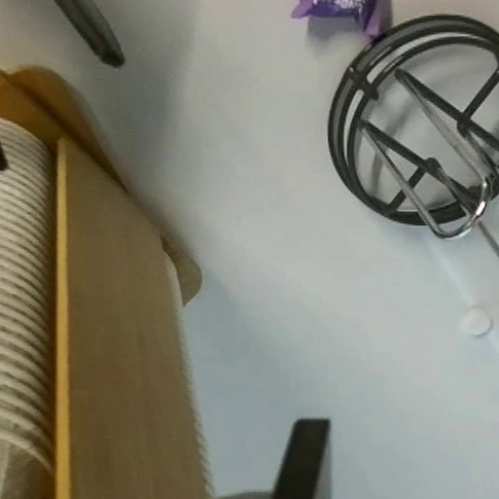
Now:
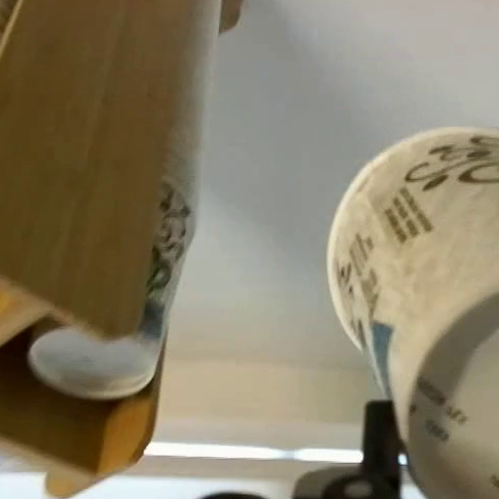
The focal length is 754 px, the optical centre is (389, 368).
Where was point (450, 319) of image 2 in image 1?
moved
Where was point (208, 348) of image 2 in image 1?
out of view
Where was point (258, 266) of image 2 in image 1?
out of view
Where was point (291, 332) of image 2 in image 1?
out of view
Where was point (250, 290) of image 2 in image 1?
out of view
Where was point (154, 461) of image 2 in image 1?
out of view
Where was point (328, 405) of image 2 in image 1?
out of view
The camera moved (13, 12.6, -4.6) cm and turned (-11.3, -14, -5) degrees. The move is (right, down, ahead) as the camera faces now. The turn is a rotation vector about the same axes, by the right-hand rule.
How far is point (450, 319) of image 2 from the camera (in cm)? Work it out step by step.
Match in image 1: it moved, so can't triangulate
Estimated depth ≈ 14.2 cm
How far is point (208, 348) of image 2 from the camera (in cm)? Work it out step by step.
Match in image 1: out of view, so can't triangulate
Estimated depth ≈ 109.3 cm
